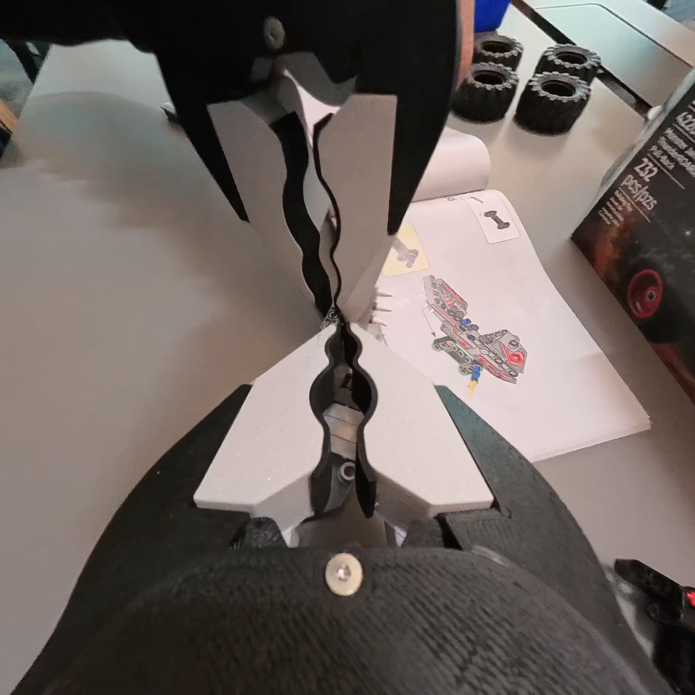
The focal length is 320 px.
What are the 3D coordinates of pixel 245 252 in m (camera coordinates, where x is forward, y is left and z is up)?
(0.224, 0.073, 0.066)

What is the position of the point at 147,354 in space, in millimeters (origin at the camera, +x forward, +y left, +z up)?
(185, 119, -5)

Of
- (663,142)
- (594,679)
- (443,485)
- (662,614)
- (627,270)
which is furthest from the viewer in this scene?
(627,270)

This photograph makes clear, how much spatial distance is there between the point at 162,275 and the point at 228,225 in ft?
0.198

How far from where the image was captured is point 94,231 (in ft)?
0.760

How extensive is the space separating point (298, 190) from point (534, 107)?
285 mm

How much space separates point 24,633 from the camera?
0.406 feet

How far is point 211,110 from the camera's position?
0.106m

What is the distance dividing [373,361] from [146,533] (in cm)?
7.3

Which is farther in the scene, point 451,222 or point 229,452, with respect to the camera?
point 451,222

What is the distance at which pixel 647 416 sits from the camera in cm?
17.0

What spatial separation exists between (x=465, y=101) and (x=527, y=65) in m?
0.137

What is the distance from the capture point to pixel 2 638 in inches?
4.83

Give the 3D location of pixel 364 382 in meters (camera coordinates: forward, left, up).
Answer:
(0.102, -0.005, -0.012)

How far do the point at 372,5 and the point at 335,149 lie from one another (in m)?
0.033

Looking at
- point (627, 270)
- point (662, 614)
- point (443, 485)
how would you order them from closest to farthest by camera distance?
1. point (443, 485)
2. point (662, 614)
3. point (627, 270)

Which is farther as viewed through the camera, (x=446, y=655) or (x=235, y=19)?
(x=235, y=19)

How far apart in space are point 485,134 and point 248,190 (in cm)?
27.1

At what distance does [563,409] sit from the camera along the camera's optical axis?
17.2 centimetres

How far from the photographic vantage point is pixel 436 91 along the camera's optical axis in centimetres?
8.5

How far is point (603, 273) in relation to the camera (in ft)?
0.700

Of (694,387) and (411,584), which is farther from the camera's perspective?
(694,387)

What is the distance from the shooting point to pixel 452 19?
75 millimetres
